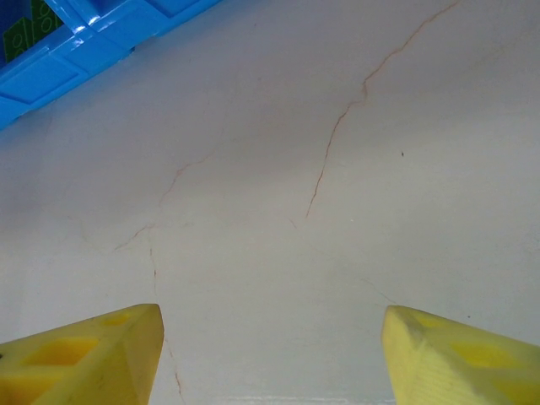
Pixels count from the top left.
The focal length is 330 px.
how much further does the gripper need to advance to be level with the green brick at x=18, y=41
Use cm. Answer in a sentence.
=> For the fingertips to be even with the green brick at x=18, y=41, the arm must advance 26.3 centimeters.
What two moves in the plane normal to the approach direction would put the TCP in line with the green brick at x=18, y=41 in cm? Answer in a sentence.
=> The horizontal and vertical correction to target the green brick at x=18, y=41 is 23.2 centimeters to the left and 6.8 centimeters up.
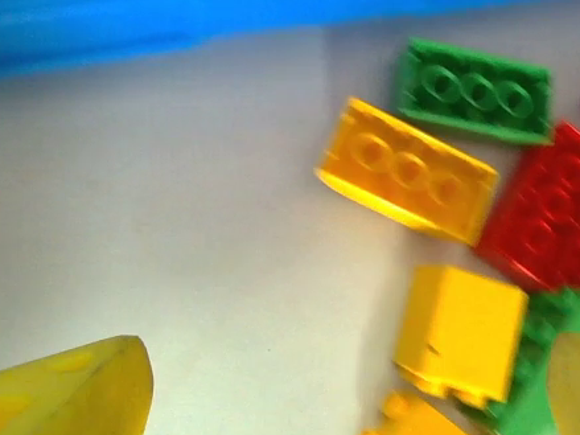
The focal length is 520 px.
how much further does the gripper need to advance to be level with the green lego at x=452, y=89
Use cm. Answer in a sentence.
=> For the fingertips to be even with the green lego at x=452, y=89, the arm must advance 13.1 centimeters.
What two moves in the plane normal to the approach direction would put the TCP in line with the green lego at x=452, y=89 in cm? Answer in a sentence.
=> The horizontal and vertical correction to target the green lego at x=452, y=89 is 4.2 centimeters to the right and 1.1 centimeters up.
